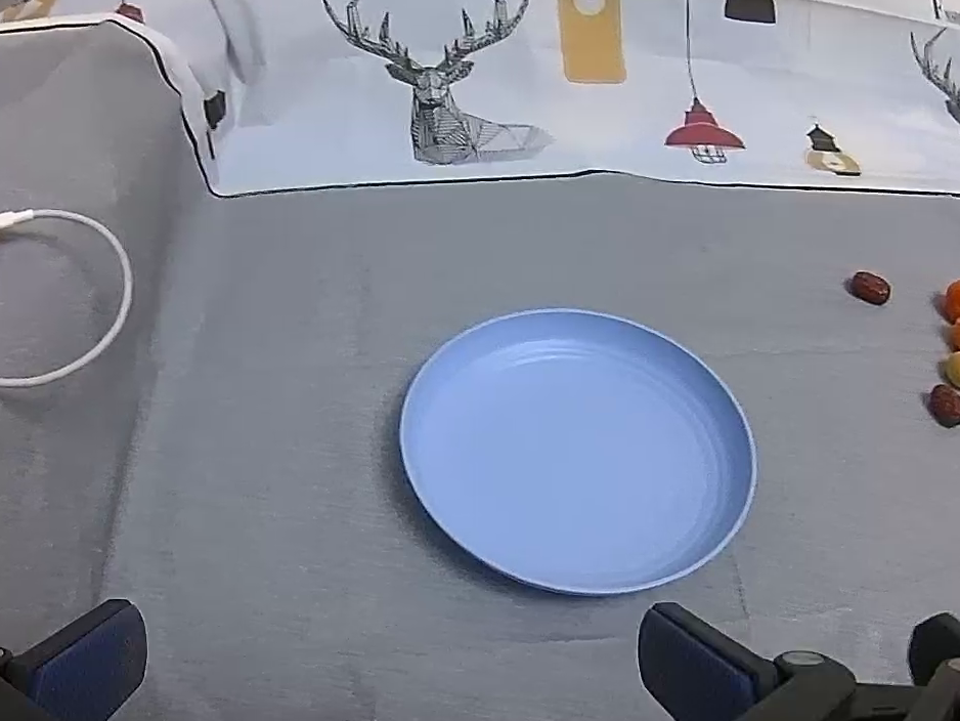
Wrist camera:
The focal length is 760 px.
### Compared with the spot now at the image centre, does the grey cloth at (266,540) slip out of the picture later or earlier when the camera turns right?
a: later b: earlier
b

### Is the grey cloth at (266,540) most distant from the right or left edge of the photo?
a: left b: right
b

